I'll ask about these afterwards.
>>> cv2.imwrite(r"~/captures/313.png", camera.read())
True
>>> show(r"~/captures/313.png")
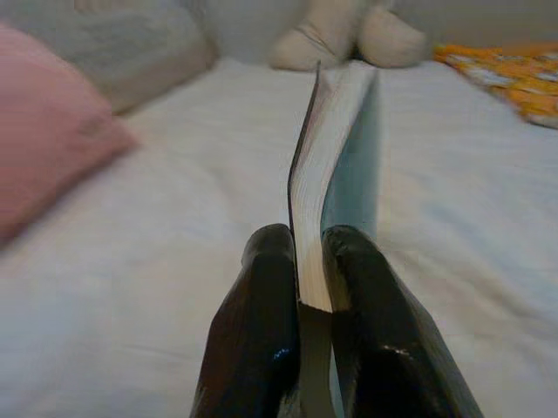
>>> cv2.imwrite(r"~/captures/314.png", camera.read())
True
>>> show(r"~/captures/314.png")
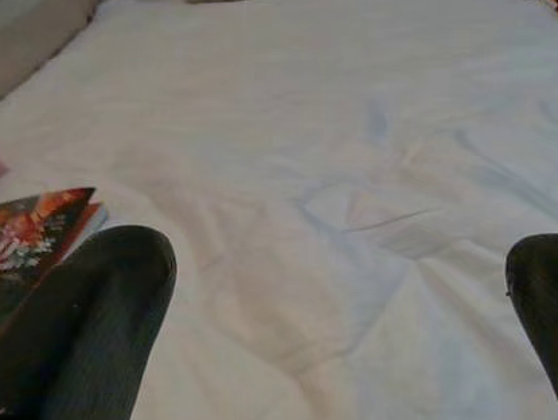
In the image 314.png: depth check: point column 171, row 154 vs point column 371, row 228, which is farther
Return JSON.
{"result": "point column 171, row 154"}
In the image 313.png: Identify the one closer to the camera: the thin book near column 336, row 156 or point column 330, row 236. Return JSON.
{"result": "point column 330, row 236"}
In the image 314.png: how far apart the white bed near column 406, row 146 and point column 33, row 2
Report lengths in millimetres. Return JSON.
{"result_mm": 790}
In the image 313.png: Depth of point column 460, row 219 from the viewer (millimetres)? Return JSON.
{"result_mm": 382}
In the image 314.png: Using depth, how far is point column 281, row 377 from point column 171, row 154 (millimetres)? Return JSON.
{"result_mm": 314}
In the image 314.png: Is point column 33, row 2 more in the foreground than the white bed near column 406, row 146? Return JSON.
{"result": false}
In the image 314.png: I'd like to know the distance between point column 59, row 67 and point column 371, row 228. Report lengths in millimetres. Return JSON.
{"result_mm": 715}
